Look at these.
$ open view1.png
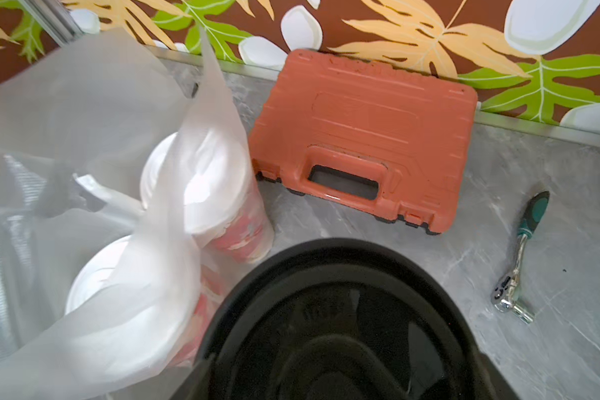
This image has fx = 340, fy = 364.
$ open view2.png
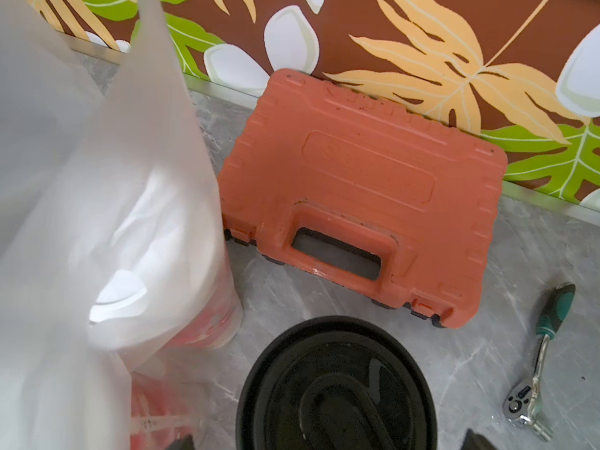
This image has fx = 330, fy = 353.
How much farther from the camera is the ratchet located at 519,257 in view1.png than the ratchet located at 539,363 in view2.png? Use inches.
2.7 inches
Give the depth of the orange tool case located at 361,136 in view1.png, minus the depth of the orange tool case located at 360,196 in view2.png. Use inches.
4.0 inches
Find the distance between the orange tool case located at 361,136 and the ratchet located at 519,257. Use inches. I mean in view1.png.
around 8.7 inches
